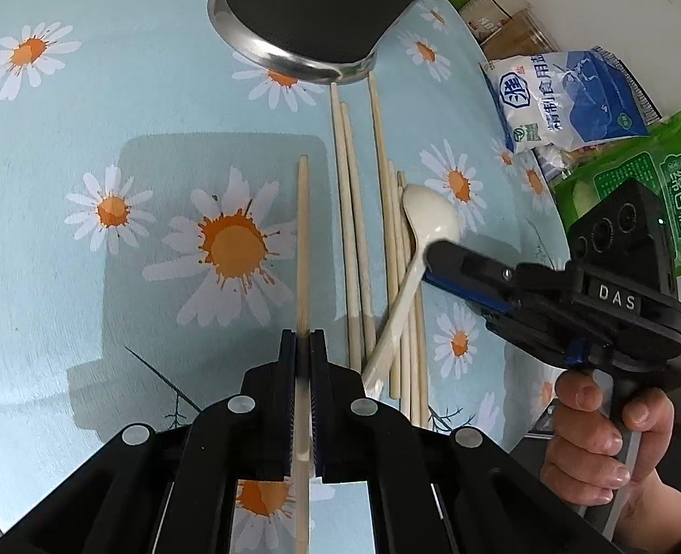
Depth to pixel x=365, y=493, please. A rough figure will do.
14 cm.
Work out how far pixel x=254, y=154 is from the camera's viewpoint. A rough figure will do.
14 cm.
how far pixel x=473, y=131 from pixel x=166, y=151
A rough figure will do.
23 cm.
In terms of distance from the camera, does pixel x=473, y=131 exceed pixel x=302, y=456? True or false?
True.
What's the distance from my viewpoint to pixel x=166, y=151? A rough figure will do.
12 cm.
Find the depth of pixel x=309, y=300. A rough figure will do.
14 cm.
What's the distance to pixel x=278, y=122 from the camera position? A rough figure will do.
15 cm.
